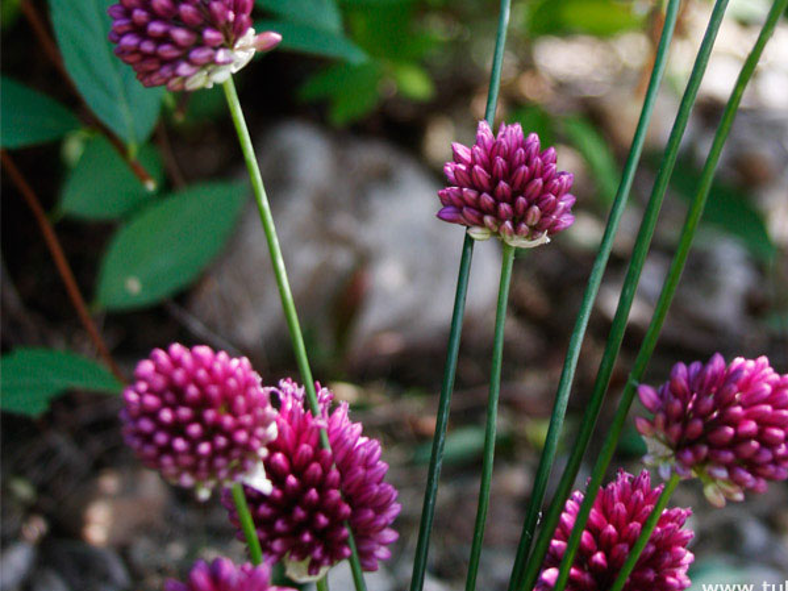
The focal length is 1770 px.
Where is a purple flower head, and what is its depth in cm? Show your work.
Location: (321, 491)
Endpoints: (303, 388), (332, 565)
Apparent size = √((332 − 303)² + (565 − 388)²) = 179 px
Real size ≈ 3.2 cm
Depth = focal length × real size ÷ apparent size = 1770 × 3.2 ÷ 179 = 31.6 cm
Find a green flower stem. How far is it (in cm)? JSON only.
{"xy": [609, 233], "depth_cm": 32.7}
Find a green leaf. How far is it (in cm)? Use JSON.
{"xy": [91, 28], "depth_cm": 40.5}
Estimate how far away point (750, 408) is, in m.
0.305
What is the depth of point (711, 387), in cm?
30.9
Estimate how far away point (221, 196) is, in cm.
47.0
